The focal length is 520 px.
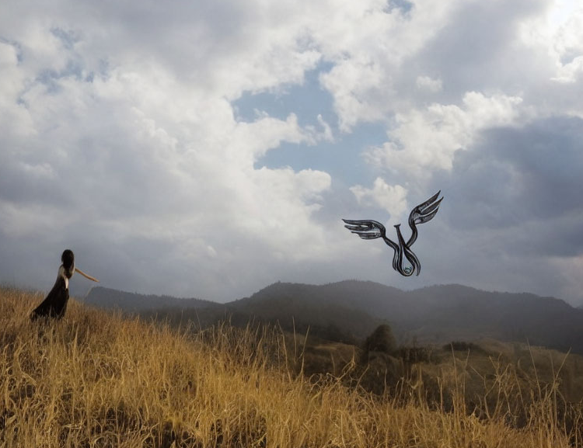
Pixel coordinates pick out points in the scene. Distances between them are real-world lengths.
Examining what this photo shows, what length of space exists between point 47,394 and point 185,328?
476cm

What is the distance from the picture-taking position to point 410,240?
6.87 metres

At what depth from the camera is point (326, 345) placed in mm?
14342

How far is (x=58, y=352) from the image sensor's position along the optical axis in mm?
8905

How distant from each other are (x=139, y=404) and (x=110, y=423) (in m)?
0.38

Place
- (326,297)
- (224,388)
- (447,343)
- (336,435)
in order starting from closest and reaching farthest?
(336,435)
(224,388)
(447,343)
(326,297)

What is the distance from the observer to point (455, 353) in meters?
13.7

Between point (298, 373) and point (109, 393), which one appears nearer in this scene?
point (109, 393)

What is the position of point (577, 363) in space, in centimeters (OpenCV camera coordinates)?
(757, 371, 1381)

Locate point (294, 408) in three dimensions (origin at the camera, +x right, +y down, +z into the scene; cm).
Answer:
(3, 214, 611)

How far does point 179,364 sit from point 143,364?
3.77ft

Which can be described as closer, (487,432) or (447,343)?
(487,432)

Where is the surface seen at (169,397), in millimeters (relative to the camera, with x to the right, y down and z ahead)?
(-1520, 2157, 6560)

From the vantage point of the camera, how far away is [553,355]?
13.7 metres

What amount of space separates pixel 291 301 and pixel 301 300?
1.78 meters

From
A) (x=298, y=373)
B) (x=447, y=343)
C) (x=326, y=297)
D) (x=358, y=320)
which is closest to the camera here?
(x=298, y=373)

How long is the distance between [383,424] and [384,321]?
8.71 meters

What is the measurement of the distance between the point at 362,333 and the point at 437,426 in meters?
15.9

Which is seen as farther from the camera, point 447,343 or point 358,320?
point 358,320

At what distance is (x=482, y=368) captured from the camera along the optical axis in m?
12.8

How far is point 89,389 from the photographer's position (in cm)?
686

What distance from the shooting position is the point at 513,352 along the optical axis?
554 inches

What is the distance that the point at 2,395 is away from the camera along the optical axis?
21.9 ft
